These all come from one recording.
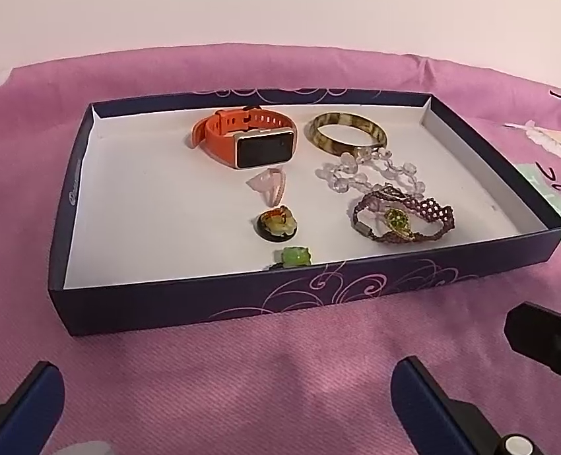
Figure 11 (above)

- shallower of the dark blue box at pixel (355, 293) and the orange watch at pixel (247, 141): the dark blue box
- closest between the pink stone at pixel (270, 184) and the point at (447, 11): the pink stone at pixel (270, 184)
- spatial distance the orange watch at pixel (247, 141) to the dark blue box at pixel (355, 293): 12.2 cm
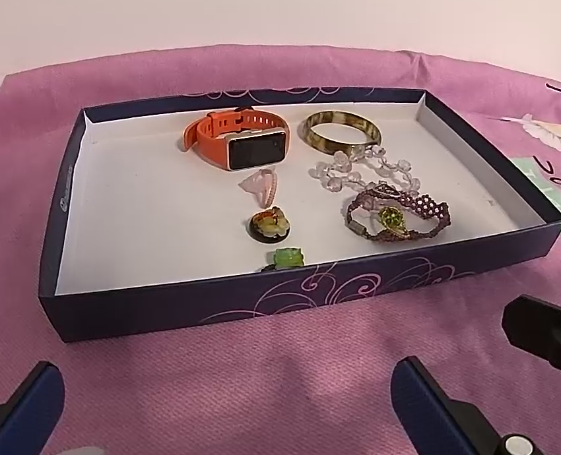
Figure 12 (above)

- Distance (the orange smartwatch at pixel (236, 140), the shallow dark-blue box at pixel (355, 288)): 12.3 cm
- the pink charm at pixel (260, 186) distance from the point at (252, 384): 12.7 cm
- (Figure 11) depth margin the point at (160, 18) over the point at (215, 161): 5.7 cm
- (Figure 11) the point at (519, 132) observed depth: 40.4 cm
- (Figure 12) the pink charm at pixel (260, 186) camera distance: 24.7 cm
